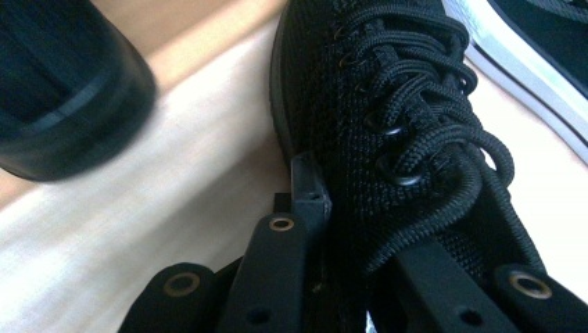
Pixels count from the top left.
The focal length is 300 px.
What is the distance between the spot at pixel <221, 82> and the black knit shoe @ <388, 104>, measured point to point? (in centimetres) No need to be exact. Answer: 13 centimetres.
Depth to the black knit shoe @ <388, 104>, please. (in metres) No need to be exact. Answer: 0.09 metres.
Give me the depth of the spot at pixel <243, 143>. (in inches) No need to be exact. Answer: 7 inches.
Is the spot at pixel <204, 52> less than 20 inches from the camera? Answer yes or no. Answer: Yes.
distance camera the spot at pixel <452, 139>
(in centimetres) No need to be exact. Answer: 8 centimetres.
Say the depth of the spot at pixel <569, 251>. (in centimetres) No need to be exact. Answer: 18 centimetres.
